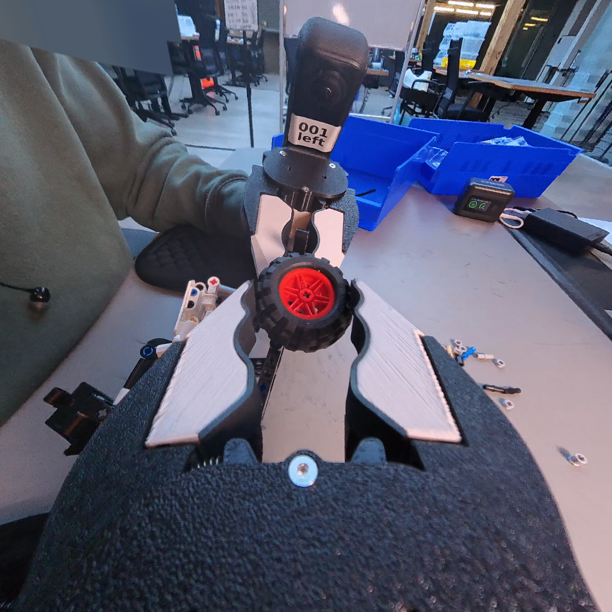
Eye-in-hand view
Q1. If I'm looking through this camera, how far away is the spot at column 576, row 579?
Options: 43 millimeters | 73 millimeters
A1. 43 millimeters

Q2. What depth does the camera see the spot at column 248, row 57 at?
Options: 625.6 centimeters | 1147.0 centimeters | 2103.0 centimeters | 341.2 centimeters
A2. 341.2 centimeters

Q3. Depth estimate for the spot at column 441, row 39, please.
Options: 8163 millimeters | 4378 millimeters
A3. 4378 millimeters

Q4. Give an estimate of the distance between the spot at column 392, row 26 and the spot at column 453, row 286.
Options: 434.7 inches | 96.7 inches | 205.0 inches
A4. 96.7 inches

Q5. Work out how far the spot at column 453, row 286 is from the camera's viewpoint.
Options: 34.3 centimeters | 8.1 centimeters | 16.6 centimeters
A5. 34.3 centimeters

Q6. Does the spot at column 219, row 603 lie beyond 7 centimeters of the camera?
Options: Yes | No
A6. No

